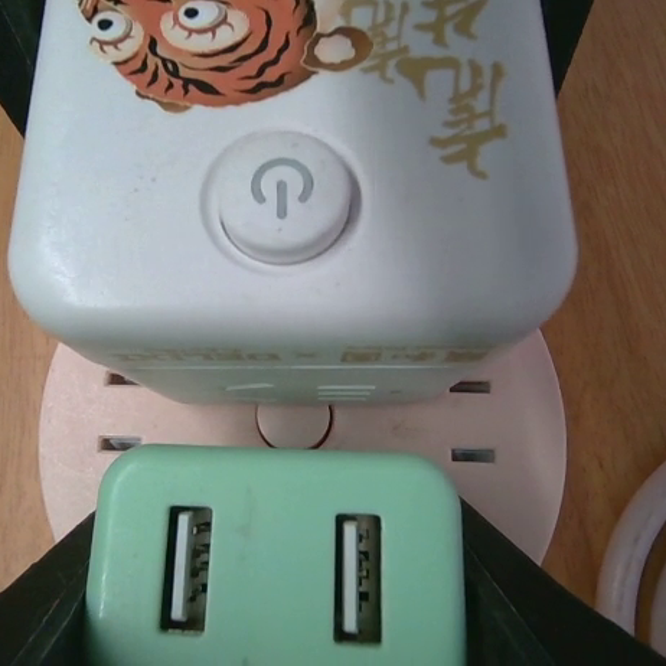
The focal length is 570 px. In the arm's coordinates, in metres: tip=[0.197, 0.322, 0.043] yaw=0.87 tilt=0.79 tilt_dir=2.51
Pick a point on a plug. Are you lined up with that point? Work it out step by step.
Plug: pixel (251, 557)
Where the gripper would land if lowered straight down: (282, 516)
Offset right in the picture ≈ 0.000 m
Offset up in the picture ≈ -0.004 m
Picture right, in the arm's axes = (cos(yaw), sin(yaw)) = (cos(0.87), sin(0.87)) = (0.645, 0.764)
Picture up, in the arm's axes = (-sin(yaw), cos(yaw)) = (-0.764, 0.645)
Move = offset right · picture right + offset up · picture up = 0.000 · (0.645, 0.764) + (-0.004) · (-0.764, 0.645) = (0.003, -0.003) m
New position = tip + move = (0.197, 0.322) + (0.003, -0.003) = (0.200, 0.319) m
Length of the move = √(0.003² + (-0.003)²) = 0.004 m
Lined up (within 0.02 m)? 0.004 < 0.02, so yes
